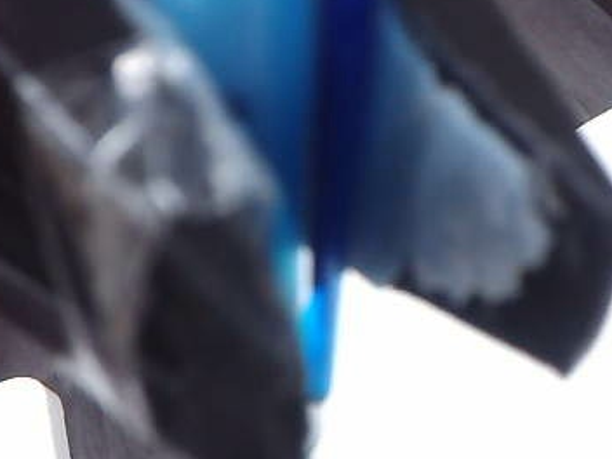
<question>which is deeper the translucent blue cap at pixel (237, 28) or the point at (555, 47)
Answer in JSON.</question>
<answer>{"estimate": "point at (555, 47)"}</answer>
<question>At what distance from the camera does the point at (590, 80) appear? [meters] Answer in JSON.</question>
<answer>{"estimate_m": 1.505}</answer>
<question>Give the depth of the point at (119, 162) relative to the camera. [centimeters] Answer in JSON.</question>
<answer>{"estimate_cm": 5.5}</answer>
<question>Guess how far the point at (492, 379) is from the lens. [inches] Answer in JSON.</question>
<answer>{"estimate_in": 20.4}</answer>
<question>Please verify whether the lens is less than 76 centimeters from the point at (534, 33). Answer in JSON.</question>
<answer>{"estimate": false}</answer>
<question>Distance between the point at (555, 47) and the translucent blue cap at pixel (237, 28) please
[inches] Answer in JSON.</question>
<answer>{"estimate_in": 65.1}</answer>
